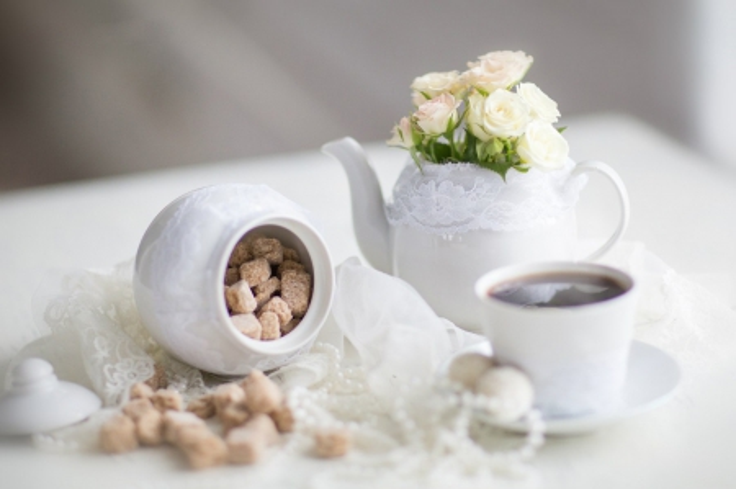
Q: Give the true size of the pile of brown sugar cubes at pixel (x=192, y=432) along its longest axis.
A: 141 millimeters
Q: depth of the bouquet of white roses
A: 909 millimeters
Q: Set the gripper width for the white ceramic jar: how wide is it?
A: 121 millimeters
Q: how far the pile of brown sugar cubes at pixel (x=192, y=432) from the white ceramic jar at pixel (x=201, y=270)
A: 114 millimeters
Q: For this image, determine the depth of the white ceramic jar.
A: 861 millimeters
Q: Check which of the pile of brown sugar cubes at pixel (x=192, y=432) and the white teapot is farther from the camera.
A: the white teapot
